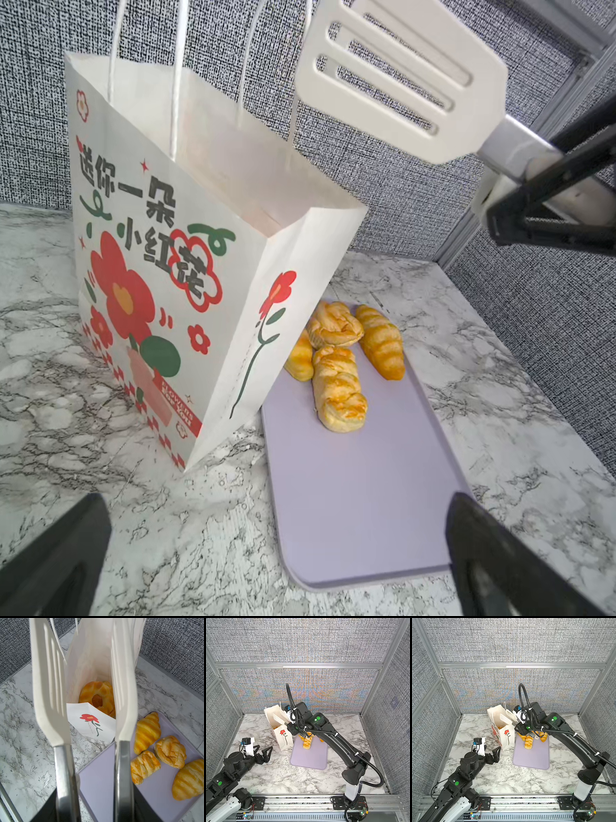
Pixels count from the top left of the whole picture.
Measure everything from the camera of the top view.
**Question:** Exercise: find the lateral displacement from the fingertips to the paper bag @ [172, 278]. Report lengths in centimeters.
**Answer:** left 6.6

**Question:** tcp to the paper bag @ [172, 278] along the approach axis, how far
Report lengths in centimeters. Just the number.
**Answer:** 16.1

